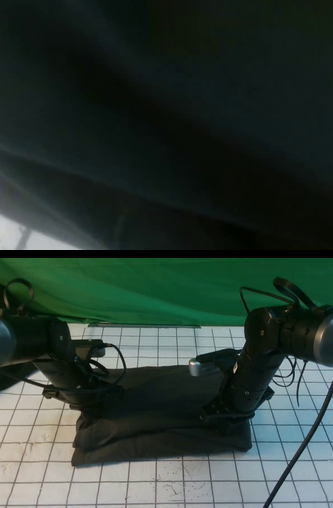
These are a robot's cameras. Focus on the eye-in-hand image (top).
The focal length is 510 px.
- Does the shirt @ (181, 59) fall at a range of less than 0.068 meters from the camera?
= No.
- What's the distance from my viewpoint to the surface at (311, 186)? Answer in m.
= 0.143
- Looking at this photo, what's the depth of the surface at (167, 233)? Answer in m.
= 0.153
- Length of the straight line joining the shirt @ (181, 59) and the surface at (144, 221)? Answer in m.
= 0.050
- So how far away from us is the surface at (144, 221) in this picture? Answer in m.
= 0.153
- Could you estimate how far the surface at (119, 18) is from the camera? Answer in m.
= 0.140
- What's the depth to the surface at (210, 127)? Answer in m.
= 0.144
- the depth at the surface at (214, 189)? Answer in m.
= 0.147
